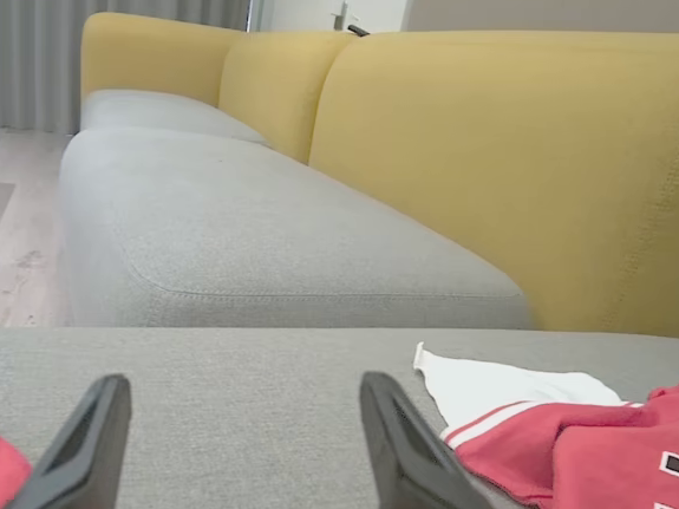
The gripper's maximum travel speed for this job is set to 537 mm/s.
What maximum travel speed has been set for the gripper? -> The gripper's maximum travel speed is set to 537 mm/s.
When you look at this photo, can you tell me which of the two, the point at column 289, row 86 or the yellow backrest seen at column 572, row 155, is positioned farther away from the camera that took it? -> point at column 289, row 86
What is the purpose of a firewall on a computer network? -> A firewall monitors network traffic and blocks connections that its security rules do not permit.
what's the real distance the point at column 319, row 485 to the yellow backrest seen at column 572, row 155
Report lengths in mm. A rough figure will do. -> 734
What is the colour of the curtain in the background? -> Grey.
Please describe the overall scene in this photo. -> A gripper is positioned over the seat of a long upholstered sofa with grey seating and yellow backrests. Red and white fabric lies on the seat at the right, and part of a red object is visible at the lower left. A grey curtain, a pale floor and part of a white door appear in the background.
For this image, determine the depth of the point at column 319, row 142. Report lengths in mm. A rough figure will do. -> 1693
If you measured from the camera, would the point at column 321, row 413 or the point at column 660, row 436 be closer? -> point at column 660, row 436
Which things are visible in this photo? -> The photo shows a sofa, some fabric items, two gripper fingers, a curtain, part of a door with a handle, and a section of floor.
